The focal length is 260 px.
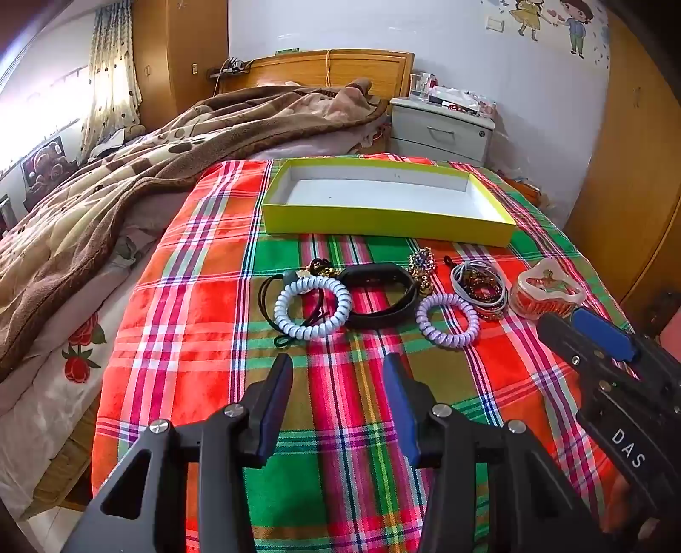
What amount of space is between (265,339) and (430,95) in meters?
1.174

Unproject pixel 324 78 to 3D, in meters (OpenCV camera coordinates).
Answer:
(-0.069, -1.215, 1.122)

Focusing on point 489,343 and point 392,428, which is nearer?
point 392,428

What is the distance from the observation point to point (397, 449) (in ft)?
0.413

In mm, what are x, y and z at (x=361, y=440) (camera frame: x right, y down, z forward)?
(14, 83, 130)

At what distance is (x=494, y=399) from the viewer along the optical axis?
0.142m

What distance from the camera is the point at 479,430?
0.226ft

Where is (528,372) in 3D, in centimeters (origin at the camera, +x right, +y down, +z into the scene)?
(14.6, 6.1, 15.3)

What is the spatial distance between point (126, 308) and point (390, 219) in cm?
26.6

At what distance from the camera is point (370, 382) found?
15.7cm

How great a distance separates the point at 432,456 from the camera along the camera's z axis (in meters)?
0.063

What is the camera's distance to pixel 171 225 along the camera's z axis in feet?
0.922

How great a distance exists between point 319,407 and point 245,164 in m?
0.399

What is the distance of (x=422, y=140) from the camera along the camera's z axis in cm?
83.3

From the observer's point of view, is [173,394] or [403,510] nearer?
[403,510]

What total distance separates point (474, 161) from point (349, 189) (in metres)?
0.761

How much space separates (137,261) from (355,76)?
1361 mm

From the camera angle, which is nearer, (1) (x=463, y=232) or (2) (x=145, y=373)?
(2) (x=145, y=373)

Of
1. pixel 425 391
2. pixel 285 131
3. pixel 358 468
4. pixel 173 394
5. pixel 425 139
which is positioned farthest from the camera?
pixel 425 139

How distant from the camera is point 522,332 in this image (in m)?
0.181

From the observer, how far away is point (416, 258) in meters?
0.225

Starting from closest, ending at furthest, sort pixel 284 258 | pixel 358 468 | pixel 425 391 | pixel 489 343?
pixel 425 391
pixel 358 468
pixel 489 343
pixel 284 258

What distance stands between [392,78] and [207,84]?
1.365 m
